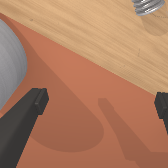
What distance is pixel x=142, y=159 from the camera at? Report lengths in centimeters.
24.8
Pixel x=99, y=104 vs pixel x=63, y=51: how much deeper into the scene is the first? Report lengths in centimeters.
3.5
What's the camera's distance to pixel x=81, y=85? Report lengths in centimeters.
17.1
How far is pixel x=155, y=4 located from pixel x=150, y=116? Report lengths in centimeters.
13.7
